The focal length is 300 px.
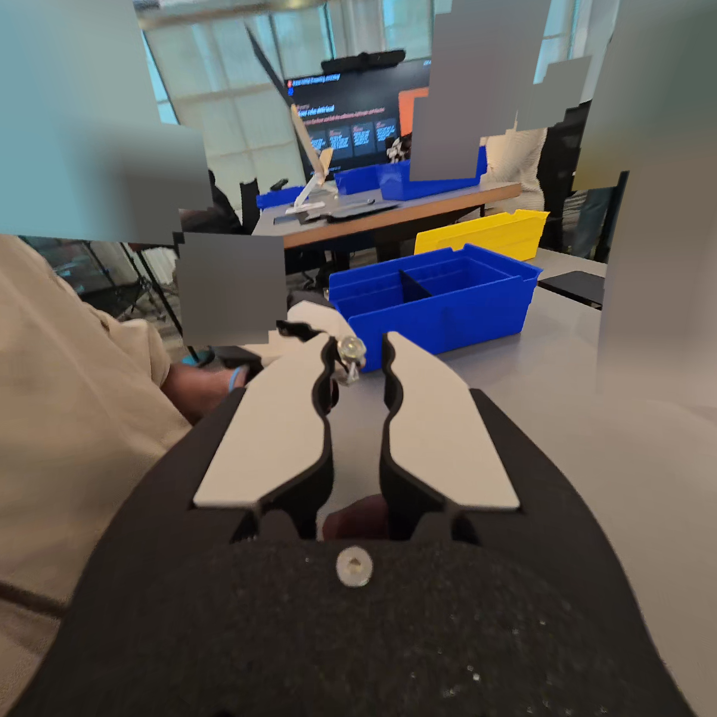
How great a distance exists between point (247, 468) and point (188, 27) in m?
5.49

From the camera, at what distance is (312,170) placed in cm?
352.9

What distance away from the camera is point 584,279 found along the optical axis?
1.974ft

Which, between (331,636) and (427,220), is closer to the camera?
(331,636)

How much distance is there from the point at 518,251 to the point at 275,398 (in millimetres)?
800

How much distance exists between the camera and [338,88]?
320.0 centimetres

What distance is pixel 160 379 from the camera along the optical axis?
0.38 meters

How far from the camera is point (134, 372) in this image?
0.32 meters

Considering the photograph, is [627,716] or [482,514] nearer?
[627,716]

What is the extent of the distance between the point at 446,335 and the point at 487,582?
0.42 metres

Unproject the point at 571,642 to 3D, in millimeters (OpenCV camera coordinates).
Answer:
(30, 39, 42)

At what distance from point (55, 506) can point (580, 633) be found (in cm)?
30.3

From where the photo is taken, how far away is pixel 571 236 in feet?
10.06

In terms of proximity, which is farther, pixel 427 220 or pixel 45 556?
pixel 427 220

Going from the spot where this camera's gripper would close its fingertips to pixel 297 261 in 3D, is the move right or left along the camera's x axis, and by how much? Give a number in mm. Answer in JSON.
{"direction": "left", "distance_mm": 195}

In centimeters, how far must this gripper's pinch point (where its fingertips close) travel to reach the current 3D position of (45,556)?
25.0

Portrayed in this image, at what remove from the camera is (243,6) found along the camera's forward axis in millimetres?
3325

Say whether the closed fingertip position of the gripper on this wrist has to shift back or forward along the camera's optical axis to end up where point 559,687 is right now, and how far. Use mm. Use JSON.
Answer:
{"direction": "back", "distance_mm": 105}

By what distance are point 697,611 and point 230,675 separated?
0.29 m

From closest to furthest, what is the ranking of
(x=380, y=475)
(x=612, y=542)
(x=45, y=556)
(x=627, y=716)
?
(x=627, y=716) < (x=380, y=475) < (x=45, y=556) < (x=612, y=542)

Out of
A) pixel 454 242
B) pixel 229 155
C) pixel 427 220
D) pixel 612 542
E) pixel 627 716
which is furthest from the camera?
pixel 229 155

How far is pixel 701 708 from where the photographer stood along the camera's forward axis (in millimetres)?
157

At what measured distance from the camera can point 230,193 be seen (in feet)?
14.18

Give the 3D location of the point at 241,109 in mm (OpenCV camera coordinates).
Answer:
(-1521, -3244, 3921)

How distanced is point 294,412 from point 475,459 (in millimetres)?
48

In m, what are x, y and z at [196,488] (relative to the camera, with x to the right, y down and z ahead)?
(-0.035, 0.028, 0.065)

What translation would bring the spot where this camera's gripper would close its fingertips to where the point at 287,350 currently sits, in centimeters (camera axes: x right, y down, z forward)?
(-4.3, 0.4, 4.4)
